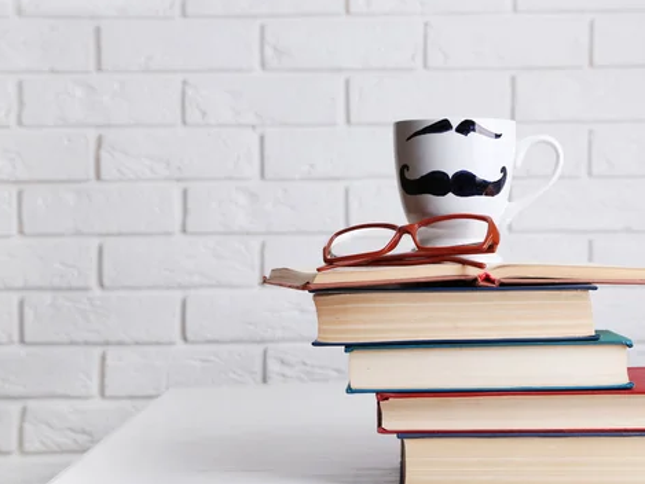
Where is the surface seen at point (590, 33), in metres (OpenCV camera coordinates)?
(0.39, -0.31, 1.45)

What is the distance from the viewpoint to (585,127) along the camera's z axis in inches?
57.2

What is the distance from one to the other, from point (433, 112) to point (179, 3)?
1.34 feet

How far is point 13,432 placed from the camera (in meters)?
1.51

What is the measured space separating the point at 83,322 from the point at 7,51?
1.37 ft

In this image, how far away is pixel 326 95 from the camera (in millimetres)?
1466

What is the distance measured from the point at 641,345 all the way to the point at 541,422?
0.85 m

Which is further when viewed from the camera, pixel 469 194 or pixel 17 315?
pixel 17 315

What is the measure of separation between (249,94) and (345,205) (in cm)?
22

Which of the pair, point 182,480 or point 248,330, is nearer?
point 182,480

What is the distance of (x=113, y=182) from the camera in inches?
58.3

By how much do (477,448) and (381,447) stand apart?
0.18m

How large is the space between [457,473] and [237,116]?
889mm

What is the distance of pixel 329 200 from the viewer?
147cm

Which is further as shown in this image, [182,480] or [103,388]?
[103,388]

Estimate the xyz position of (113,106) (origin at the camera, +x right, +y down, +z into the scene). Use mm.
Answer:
(-310, -201, 1485)

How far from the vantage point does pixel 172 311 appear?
1.48m

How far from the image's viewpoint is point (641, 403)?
67 cm

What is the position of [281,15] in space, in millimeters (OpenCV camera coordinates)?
(-61, -333, 1468)

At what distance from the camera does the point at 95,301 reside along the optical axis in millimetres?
1488

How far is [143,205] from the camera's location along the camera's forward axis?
148 centimetres
